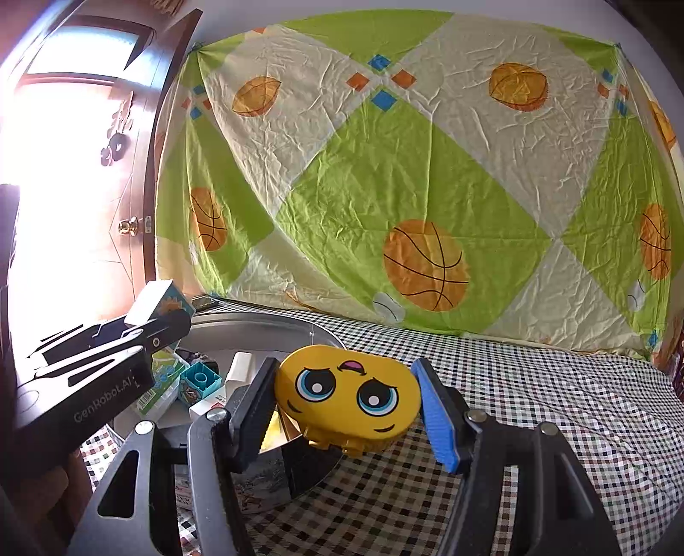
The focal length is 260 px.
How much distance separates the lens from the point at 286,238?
1.749 feet

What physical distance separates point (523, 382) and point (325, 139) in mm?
535

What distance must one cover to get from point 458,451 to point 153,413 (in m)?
0.247

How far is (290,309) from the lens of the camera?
1.895 feet

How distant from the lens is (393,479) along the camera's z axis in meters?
0.175

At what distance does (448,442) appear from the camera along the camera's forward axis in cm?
6.7

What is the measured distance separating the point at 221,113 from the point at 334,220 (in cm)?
42.4

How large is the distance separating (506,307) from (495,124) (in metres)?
0.330

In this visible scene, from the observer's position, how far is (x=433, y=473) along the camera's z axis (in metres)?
0.178

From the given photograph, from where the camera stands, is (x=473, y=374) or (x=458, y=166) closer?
(x=473, y=374)

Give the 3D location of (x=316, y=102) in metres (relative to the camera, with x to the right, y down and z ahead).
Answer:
(-0.058, -0.386, 0.423)

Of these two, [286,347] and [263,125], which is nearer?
[286,347]

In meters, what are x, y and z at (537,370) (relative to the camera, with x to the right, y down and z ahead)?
(0.309, 0.122, 0.327)

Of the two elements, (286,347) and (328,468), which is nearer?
(328,468)

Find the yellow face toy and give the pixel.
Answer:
[346,400]

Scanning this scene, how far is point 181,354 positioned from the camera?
0.260 metres

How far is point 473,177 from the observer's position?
1.223 ft

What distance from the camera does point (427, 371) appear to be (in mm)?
103
